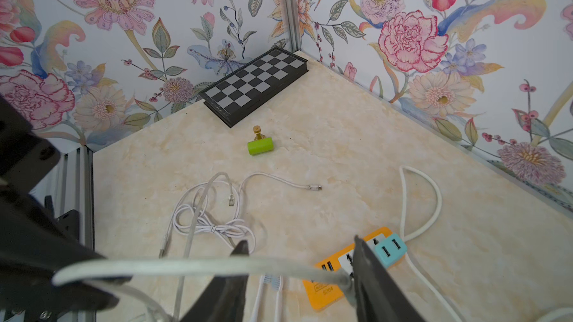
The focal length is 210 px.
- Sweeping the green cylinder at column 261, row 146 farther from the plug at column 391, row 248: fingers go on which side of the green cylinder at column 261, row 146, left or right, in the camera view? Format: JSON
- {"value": "right"}
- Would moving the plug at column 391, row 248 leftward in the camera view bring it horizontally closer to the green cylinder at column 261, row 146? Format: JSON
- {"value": "yes"}
